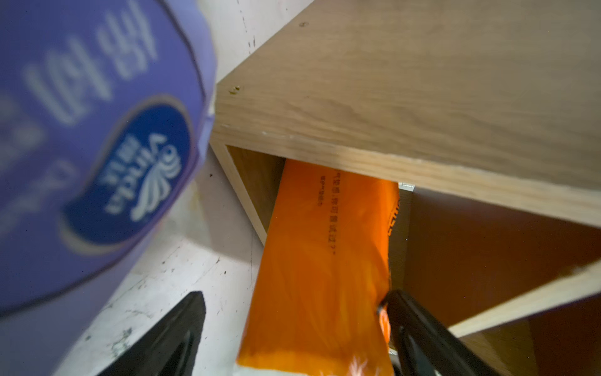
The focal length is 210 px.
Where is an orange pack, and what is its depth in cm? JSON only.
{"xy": [314, 332], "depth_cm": 8.5}
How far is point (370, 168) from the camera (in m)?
0.075
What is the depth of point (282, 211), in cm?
11.7
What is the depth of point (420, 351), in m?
0.079
